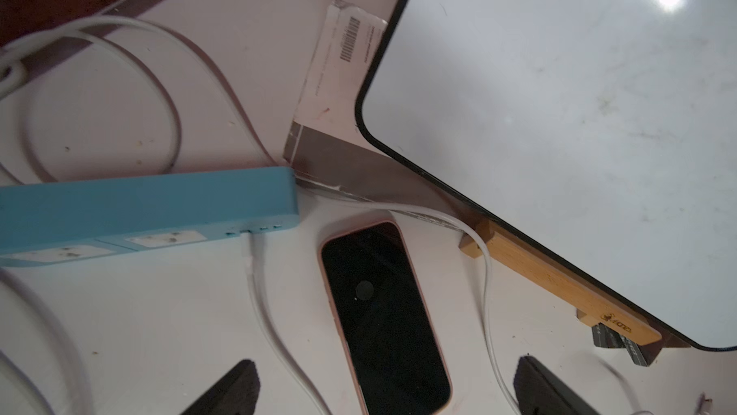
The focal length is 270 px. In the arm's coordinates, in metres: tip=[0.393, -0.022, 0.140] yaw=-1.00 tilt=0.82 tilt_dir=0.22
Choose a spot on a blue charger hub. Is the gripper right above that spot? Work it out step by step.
Blue charger hub: at (63, 221)
Spot straight below the gripper: (329, 332)
Gap right in the picture: about -0.144 m
Gap up in the picture: about 0.058 m
Picture right, in the arm's axes = (cos(yaw), sin(yaw)) = (cos(-1.00), sin(-1.00)) = (0.540, -0.841)
Picture up, in the arm's axes = (-sin(yaw), cos(yaw)) = (0.841, 0.540)
Move = gap right * picture right + gap up * picture up = -0.144 * (0.540, -0.841) + 0.058 * (0.841, 0.540) = (-0.029, 0.152) m
Goal = tip + move = (0.393, -0.022) + (-0.029, 0.152) = (0.364, 0.130) m
Length of the move = sqrt((-0.029)^2 + 0.152^2) = 0.155 m
Lined up (within 0.02 m)? 0.155 >= 0.02, so no
